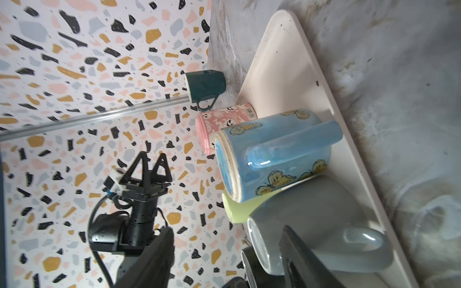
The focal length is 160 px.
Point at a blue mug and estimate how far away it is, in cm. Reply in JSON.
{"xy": [274, 150], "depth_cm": 13.5}
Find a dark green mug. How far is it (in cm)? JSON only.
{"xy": [205, 83], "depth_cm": 46.2}
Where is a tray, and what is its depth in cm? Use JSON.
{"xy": [285, 84], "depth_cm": 22.5}
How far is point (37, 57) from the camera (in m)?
0.482
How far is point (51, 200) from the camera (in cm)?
71.7
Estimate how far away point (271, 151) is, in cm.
13.5
